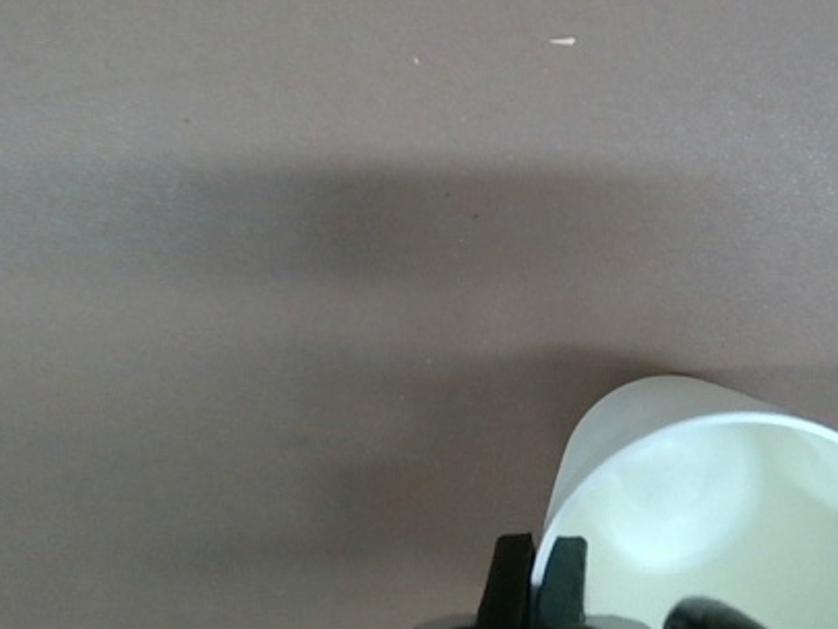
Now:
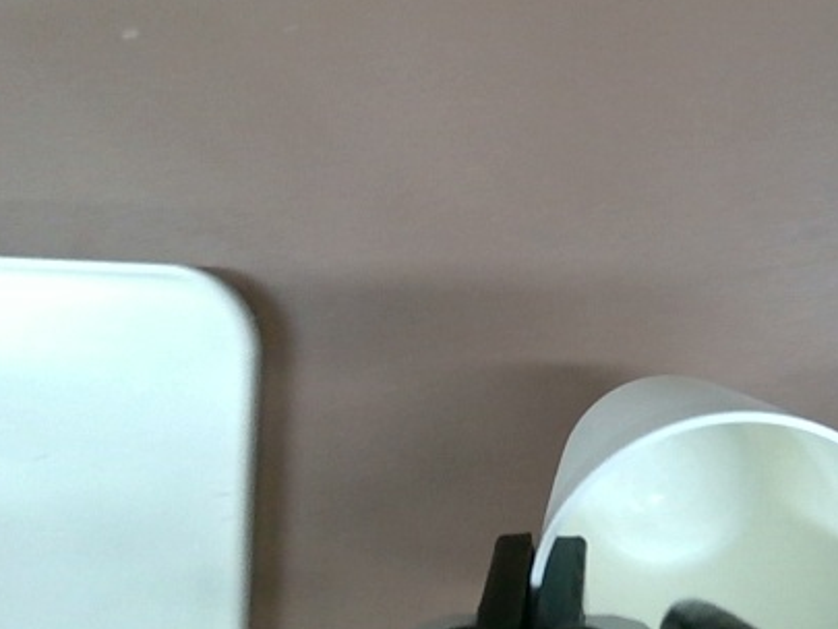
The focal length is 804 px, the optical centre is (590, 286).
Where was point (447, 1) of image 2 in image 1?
out of view
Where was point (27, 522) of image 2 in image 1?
out of view
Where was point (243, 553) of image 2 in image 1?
out of view
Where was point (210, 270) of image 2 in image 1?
out of view
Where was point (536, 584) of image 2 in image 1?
on the gripper
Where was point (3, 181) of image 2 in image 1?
out of view
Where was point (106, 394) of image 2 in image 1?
out of view
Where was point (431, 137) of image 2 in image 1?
out of view
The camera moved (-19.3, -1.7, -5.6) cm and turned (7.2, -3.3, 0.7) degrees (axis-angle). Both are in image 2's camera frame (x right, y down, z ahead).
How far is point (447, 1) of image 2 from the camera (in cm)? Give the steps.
Match in image 1: out of view, so can't triangulate
Estimated depth ≈ 29.5 cm
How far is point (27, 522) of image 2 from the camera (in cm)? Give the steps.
Match in image 1: out of view, so can't triangulate
Estimated depth ≈ 30.0 cm
